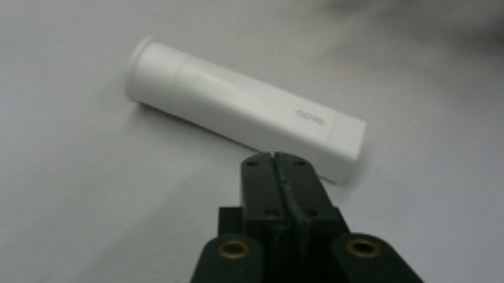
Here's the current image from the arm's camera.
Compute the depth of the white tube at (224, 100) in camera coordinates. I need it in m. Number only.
0.141
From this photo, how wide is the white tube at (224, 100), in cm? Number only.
2.4
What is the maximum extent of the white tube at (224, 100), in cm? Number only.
8.7
